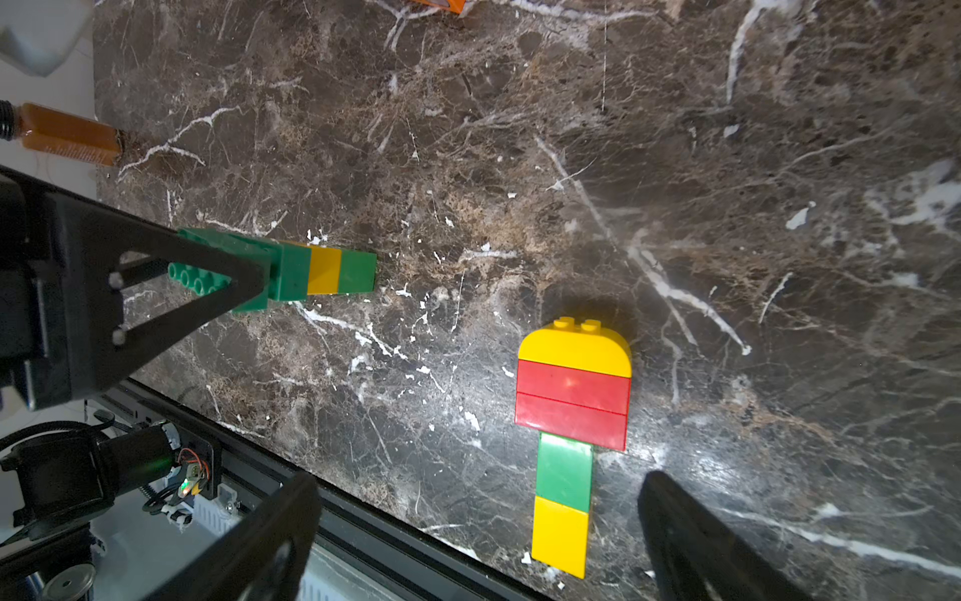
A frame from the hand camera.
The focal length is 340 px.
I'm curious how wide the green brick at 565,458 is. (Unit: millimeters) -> roughly 31 mm
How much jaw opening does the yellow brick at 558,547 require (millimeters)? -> roughly 32 mm
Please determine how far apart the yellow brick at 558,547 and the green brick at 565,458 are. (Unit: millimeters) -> roughly 52 mm
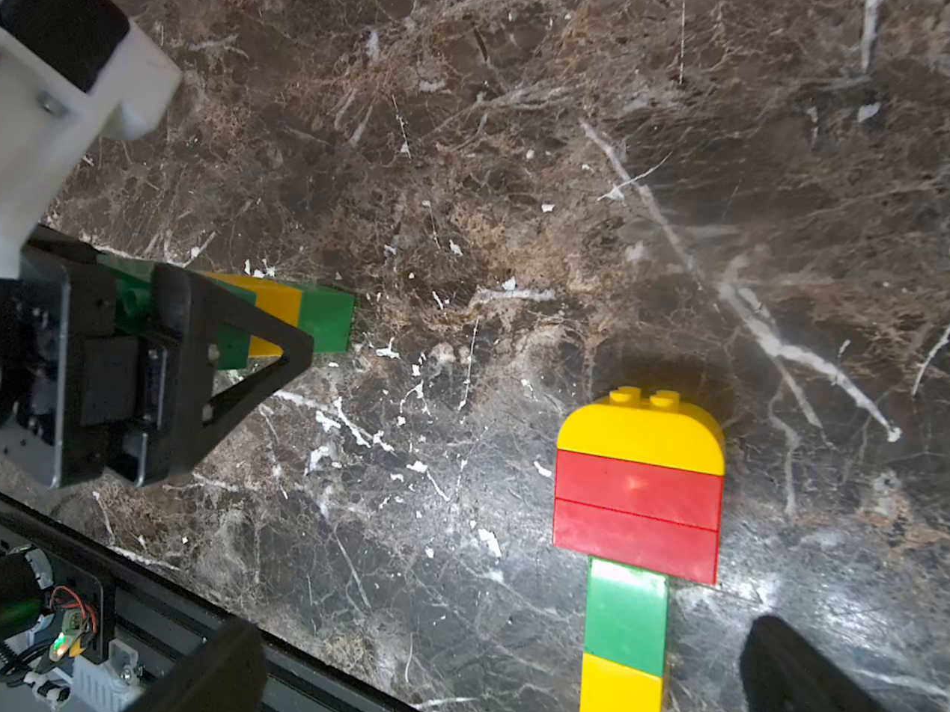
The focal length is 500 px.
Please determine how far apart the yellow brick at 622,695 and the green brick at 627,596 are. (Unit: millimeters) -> roughly 39 mm
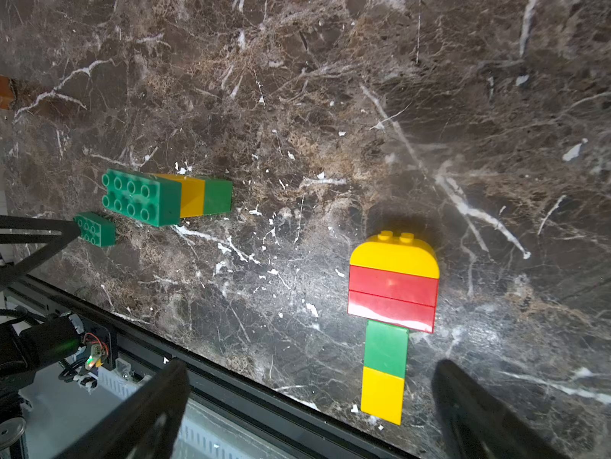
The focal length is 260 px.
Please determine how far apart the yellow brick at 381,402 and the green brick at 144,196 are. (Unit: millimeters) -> roughly 236 mm
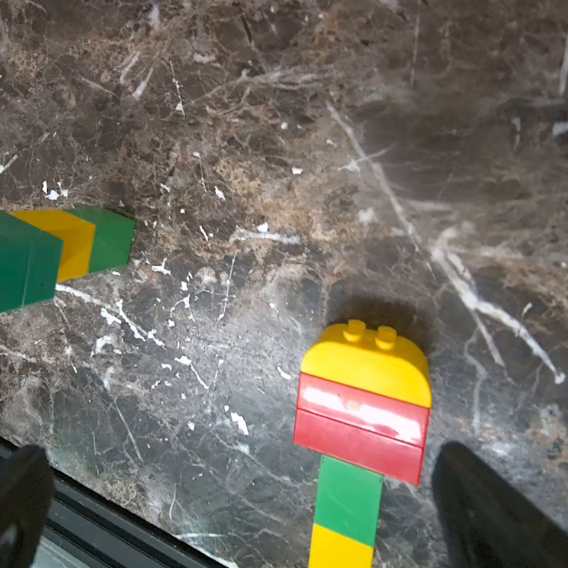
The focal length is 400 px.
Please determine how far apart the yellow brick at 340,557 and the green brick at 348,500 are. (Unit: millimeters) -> roughly 31 mm
